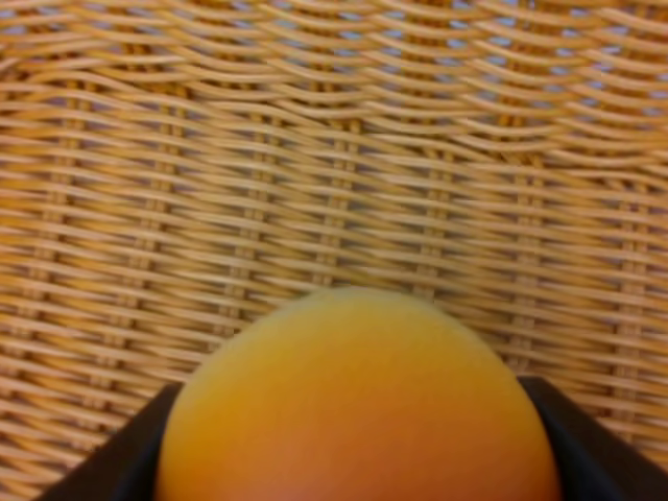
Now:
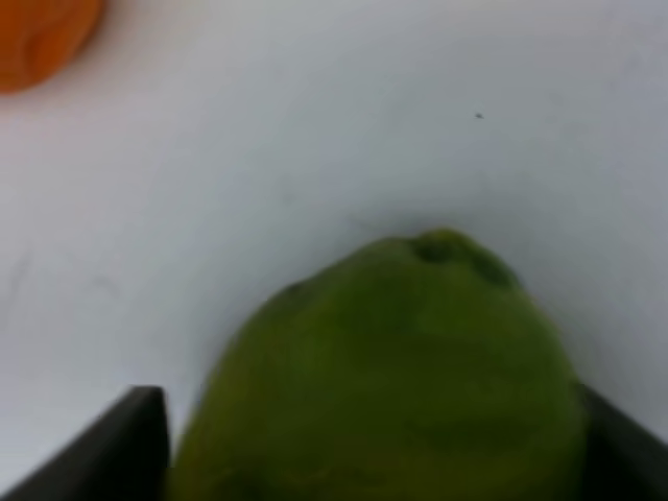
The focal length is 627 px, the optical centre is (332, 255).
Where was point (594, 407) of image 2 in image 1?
on the gripper
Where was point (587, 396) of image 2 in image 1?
on the gripper
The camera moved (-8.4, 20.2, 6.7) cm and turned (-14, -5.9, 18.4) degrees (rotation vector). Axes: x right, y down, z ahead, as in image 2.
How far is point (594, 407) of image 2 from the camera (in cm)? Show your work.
Same point in image 1: it moves with the camera, so can't triangulate
Estimated depth: about 11.6 cm
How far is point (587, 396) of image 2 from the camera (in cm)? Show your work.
Same point in image 1: it moves with the camera, so can't triangulate
Estimated depth: about 11.9 cm
